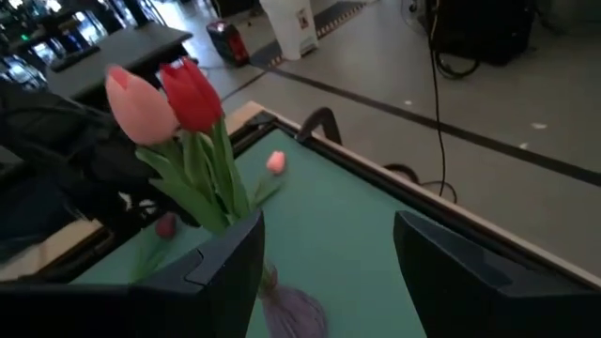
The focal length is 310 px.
Operator: distance from camera to pixel x=239, y=17?
Robot: 4070 mm
Operator: I'd like the distance from the camera to pixel x=123, y=112.
Robot: 165 mm
Operator: Of the two, pixel x=182, y=135 and pixel x=424, y=207, which is closest to the camera?
Robot: pixel x=182, y=135
